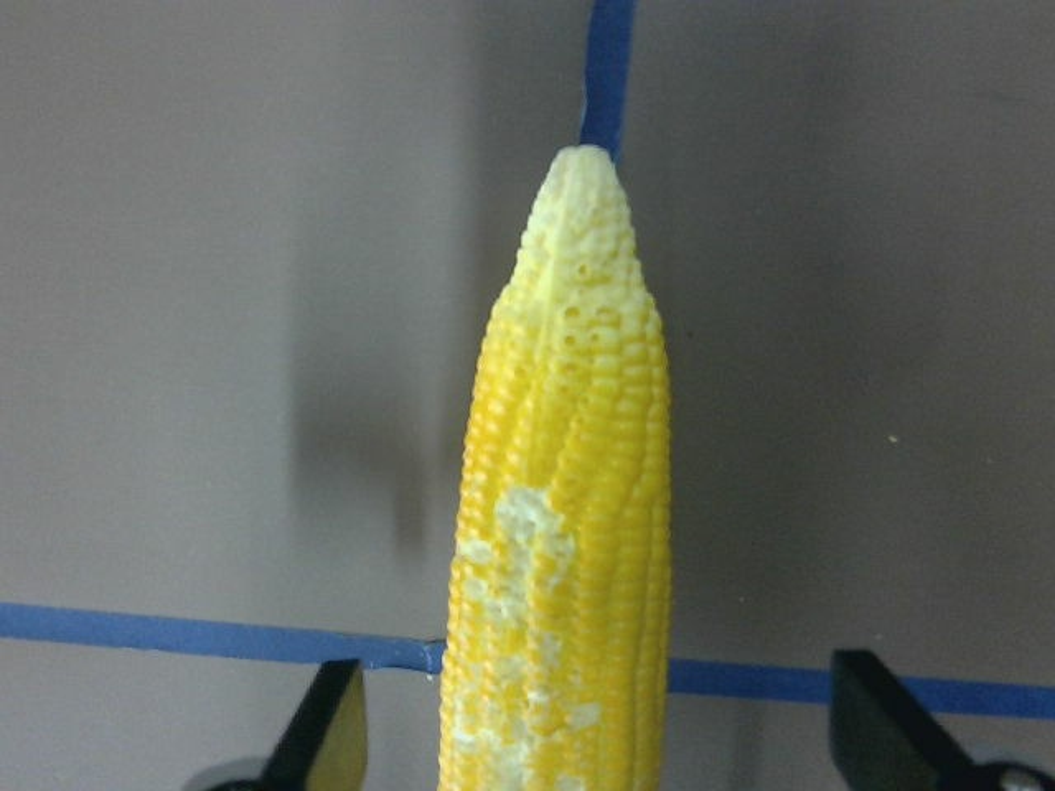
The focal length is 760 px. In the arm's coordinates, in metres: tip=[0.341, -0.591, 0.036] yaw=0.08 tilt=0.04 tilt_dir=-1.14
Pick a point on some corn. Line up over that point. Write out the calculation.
Corn: at (554, 663)
Spot straight below the gripper: (591, 672)
Gap right in the picture ≈ -0.008 m
Gap up in the picture ≈ 0.005 m
Picture right, in the arm's axes = (cos(yaw), sin(yaw)) = (cos(0.08), sin(0.08)) = (0.997, 0.080)
Picture up, in the arm's axes = (-sin(yaw), cos(yaw)) = (-0.080, 0.997)
Move = gap right × picture right + gap up × picture up = -0.008 × (0.997, 0.080) + 0.005 × (-0.080, 0.997) = (-0.008, 0.004) m
New position = tip + move = (0.341, -0.591) + (-0.008, 0.004) = (0.333, -0.587) m
Length of the move = √((-0.008)² + 0.004²) = 0.009 m
Already lined up (within 0.02 m)? 0.009 < 0.02, so yes
